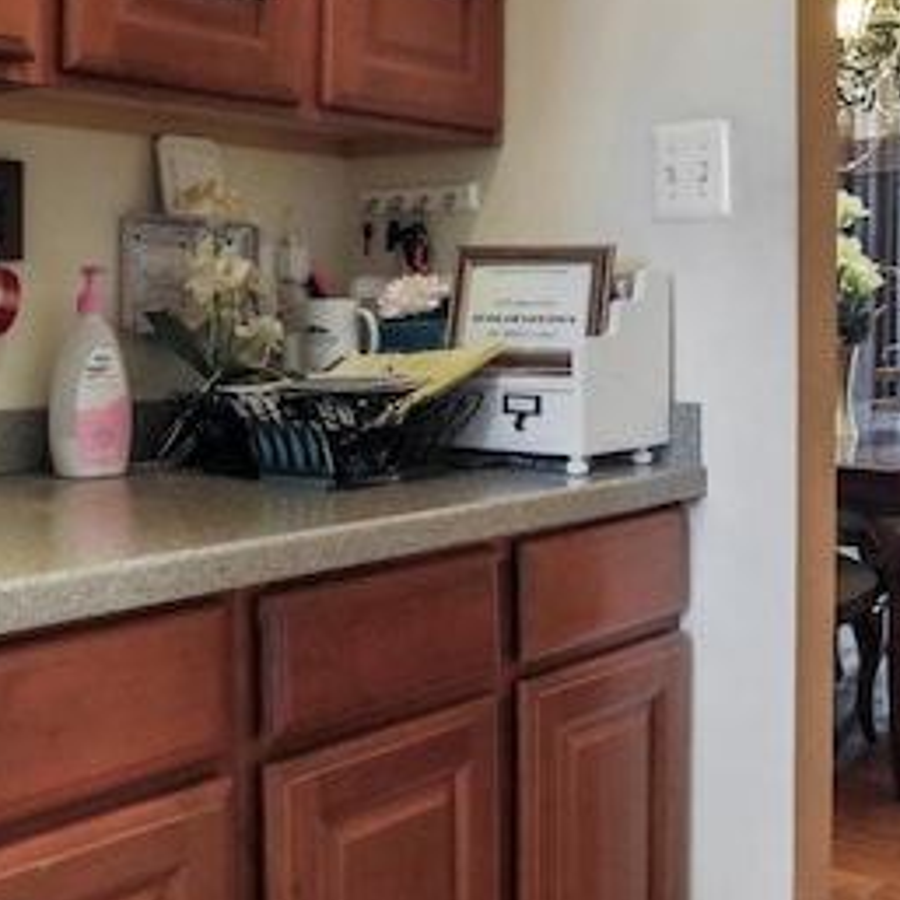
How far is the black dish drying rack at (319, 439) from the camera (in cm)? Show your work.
Edge pixels: (167, 427), (452, 441)
True span ≈ 32.4 cm
Span in pixels = √((452 - 167)² + (441 - 427)²) = 285 px
Focal length ≈ 1400 px
Depth = focal length × true span / span in pixels = 1400 × 32.4 / 285 = 159.2 cm
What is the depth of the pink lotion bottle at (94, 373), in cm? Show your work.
Edge pixels: (89, 265), (89, 479)
True span ≈ 25.6 cm
Span in pixels = 479 - 265 = 214 px
Depth = focal length × true span / span in pixels = 1400 × 25.6 / 214 = 167.5 cm
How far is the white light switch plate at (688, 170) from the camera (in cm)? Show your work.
Edge pixels: (693, 120), (693, 220)
True span ≈ 12.7 cm
Span in pixels = 220 - 120 = 100 px
Depth = focal length × true span / span in pixels = 1400 × 12.7 / 100 = 177.8 cm
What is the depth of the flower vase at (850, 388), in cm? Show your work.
Edge pixels: (851, 342), (847, 448)
True span ≈ 29.8 cm
Span in pixels = √((851 - 847)² + (448 - 342)²) = 106 px
Depth = focal length × true span / span in pixels = 1400 × 29.8 / 106 = 393.6 cm
